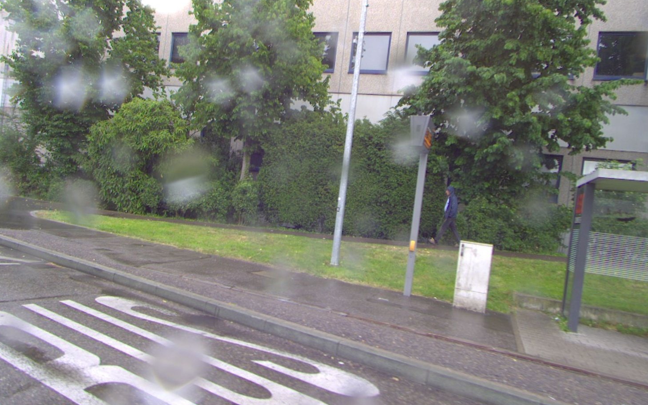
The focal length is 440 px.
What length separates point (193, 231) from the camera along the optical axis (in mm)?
12708

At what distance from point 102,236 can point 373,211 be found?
8418mm

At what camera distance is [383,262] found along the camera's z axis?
35.1 feet

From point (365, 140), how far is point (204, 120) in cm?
635

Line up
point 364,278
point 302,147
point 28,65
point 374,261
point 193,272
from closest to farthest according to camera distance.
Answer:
point 193,272 → point 364,278 → point 374,261 → point 302,147 → point 28,65

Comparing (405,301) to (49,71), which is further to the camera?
(49,71)

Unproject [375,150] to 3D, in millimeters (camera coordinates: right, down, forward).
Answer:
(1714, -1693, 14935)

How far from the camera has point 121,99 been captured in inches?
717

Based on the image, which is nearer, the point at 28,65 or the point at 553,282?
the point at 553,282

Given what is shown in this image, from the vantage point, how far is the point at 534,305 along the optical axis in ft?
28.6

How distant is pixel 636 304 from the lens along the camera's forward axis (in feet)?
29.1

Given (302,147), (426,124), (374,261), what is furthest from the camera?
(302,147)

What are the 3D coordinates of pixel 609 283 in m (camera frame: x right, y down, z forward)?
(6.02, 1.66, 9.65)

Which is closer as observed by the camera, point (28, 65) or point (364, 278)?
point (364, 278)

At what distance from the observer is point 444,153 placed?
15.1 metres

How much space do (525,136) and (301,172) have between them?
23.3ft

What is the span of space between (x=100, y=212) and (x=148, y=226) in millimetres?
4700

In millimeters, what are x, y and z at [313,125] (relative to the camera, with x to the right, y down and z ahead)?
(-408, -2703, 15943)

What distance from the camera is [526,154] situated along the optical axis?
13667 millimetres

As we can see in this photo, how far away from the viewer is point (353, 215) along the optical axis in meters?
15.0

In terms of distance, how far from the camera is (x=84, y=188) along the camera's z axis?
707 inches

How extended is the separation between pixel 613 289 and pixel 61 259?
10823mm

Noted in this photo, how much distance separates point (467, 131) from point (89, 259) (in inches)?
440
